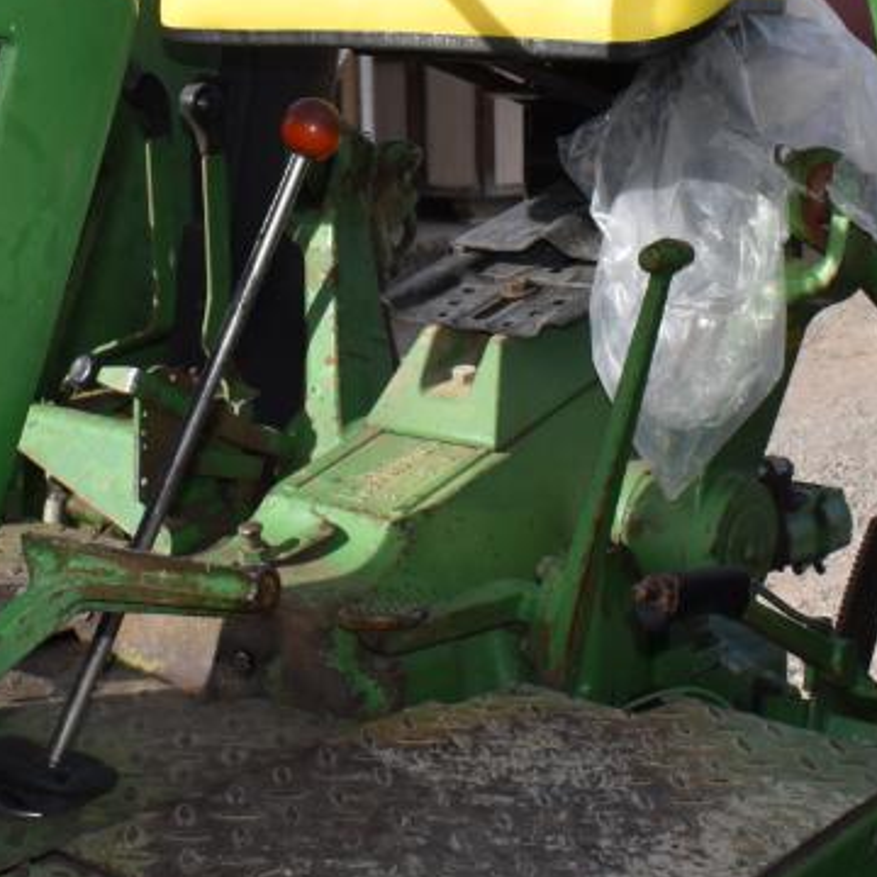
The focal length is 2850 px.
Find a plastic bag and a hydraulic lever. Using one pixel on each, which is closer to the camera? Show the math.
Plastic bag: pixel (736, 215), depth ≈ 220.6 cm
Hydraulic lever: pixel (59, 753), depth ≈ 190.2 cm
Depths: 190.2 < 220.6
Answer: hydraulic lever
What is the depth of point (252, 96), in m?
2.556
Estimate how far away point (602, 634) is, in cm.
217.7
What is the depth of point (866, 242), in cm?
221.1
